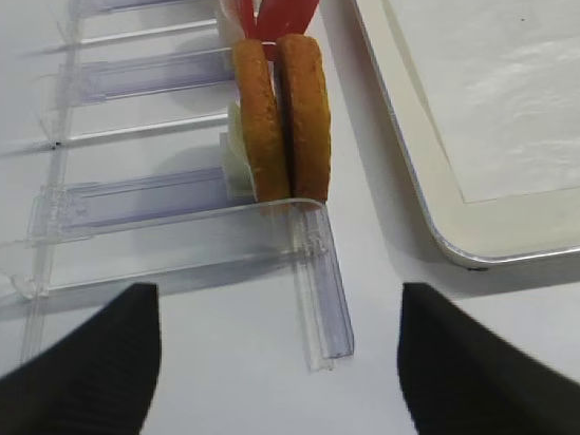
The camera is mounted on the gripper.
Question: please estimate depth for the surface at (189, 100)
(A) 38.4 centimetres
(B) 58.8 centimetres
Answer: A

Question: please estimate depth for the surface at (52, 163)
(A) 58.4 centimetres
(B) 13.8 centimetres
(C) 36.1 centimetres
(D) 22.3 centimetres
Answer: C

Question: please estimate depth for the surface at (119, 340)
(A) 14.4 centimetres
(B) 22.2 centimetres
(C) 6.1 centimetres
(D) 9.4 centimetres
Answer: D

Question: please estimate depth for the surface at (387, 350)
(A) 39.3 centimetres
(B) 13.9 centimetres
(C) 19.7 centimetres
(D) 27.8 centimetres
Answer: D

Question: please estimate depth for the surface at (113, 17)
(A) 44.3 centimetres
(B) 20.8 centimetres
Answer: A

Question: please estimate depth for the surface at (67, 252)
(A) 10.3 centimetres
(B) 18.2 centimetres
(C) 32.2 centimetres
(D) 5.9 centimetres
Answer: C

